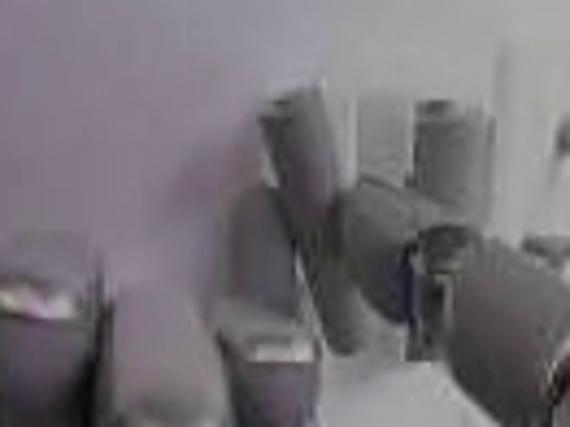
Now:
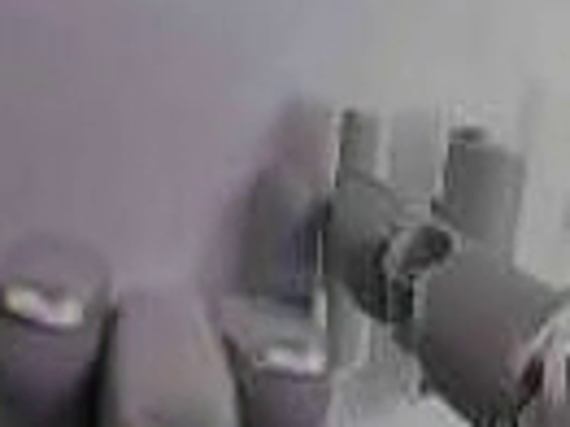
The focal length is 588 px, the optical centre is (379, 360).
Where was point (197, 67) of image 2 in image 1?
[174, 84]
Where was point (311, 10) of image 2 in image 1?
[278, 11]
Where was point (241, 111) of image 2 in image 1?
[218, 117]
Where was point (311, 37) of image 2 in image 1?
[280, 36]
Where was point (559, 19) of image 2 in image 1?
out of view
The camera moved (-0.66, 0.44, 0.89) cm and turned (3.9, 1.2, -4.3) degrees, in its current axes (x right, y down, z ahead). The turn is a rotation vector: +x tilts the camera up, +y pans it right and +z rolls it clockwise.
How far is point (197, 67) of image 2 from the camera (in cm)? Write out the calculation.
In image 1: (174, 84)
Lens distortion: too large to triangulate
Depth by eye ~ 10.8 cm
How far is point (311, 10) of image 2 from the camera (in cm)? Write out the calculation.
In image 1: (278, 11)
Lens distortion: too large to triangulate
Depth by eye ~ 12.6 cm
